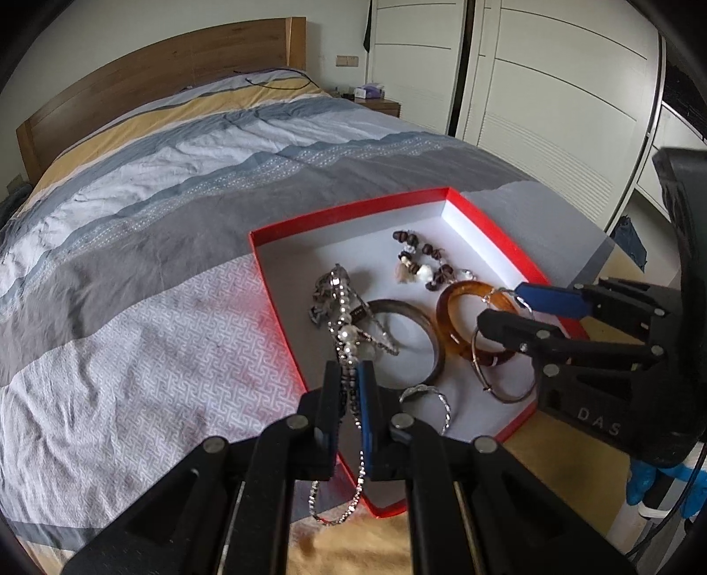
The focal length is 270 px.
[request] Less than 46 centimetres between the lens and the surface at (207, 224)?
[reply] yes
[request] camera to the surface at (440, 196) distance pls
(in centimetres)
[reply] 25.7 centimetres
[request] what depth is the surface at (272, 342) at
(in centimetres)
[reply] 18.0 centimetres
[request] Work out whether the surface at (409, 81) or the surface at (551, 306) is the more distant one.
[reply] the surface at (409, 81)
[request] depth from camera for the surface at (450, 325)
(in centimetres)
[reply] 18.6 centimetres
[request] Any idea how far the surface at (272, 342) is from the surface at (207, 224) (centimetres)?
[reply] 17.8 centimetres
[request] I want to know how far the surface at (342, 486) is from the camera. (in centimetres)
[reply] 12.8 centimetres
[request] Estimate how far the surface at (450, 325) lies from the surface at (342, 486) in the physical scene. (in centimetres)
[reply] 13.0 centimetres
